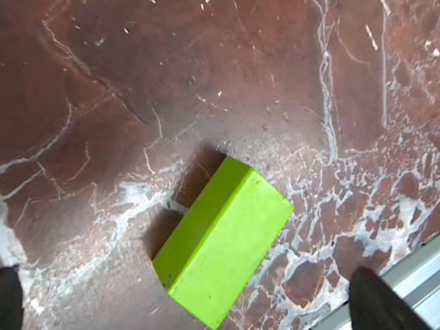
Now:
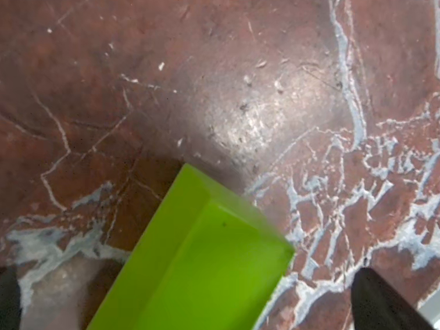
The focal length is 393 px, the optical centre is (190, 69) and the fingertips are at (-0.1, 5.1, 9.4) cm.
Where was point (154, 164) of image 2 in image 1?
[208, 153]
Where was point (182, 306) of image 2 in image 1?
[224, 244]
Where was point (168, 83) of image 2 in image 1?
[222, 104]
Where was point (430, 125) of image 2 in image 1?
[378, 157]
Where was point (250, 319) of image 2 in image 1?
[256, 268]
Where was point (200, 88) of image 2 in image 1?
[240, 110]
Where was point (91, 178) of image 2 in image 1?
[172, 156]
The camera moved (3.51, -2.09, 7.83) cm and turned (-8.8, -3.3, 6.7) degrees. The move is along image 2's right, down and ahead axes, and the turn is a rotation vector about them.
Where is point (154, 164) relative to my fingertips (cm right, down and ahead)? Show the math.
In image 1: (208, 153)
Lens distortion: small
With the camera's turn undone = (208, 153) rotated by (8.8, 3.3, -6.7) degrees = (236, 88)
Parallax in x = 236 - 154 = 82 px
Pixels from centre = 236 - 190 = 46 px
Depth = (focal length · move right - pixels from centre · move ahead) / parallax = (393 · 3.51 - 46 · 7.83) / 82 = (1379.43 - 360.18) / 82 = 1019.25 / 82 = 12.4 cm
Right of the camera ≈ -1.1 cm
Down from the camera ≈ 2.8 cm
Offset = (right, down, depth) - fingertips = (-1.1, 2.8, 12.4) - (-0.1, 5.1, 9.4) = (-1.0, -2.3, 3.0) cm
Between the fingers? no
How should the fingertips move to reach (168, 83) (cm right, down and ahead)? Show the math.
In image 1: (222, 104)
Lens distortion: small
With the camera's turn undone = (222, 104) rotated by (8.8, 3.3, -6.7) degrees = (245, 38)
Parallax in x = 245 - 168 = 77 px
Pixels from centre = 245 - 190 = 55 px
Depth = (focal length · move right - pixels from centre · move ahead) / parallax = (393 · 3.51 - 55 · 7.83) / 77 = (1379.43 - 430.65) / 77 = 948.78 / 77 = 12.3 cm
Right of the camera = (x - centre x) · depth / focal length = (168 - 190) · 12.3 / 393 = -0.7 cm
Down from the camera = (y - centre y) · depth / focal length = (83 - 69) · 12.3 / 393 = 0.4 cm
Offset = (right, down, depth) - fingertips = (-0.7, 0.4, 12.3) - (-0.1, 5.1, 9.4) = (-0.6, -4.7, 2.9) cm
Between the fingers? no
